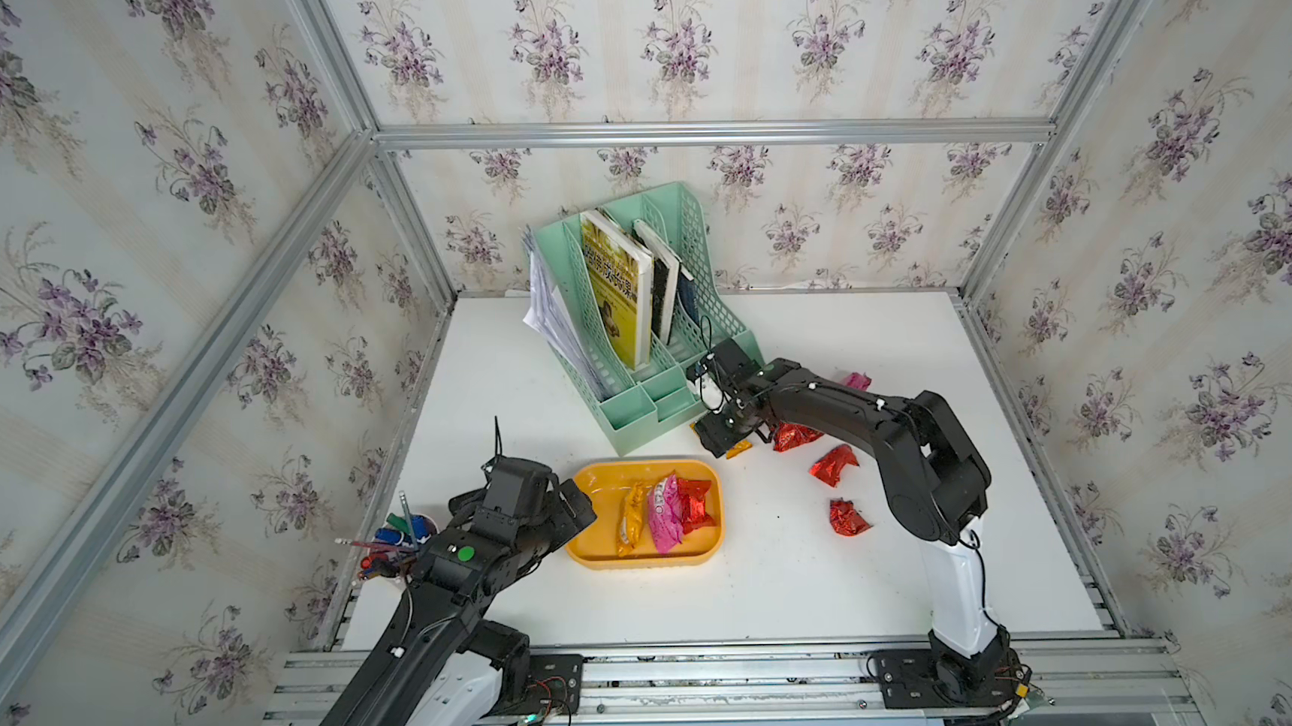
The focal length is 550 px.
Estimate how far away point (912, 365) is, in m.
1.115
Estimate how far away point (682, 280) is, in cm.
102.1
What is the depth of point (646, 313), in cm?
99.0
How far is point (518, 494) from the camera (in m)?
0.592
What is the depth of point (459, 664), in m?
0.616
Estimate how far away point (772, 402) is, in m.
0.701
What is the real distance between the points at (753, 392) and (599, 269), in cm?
42.9
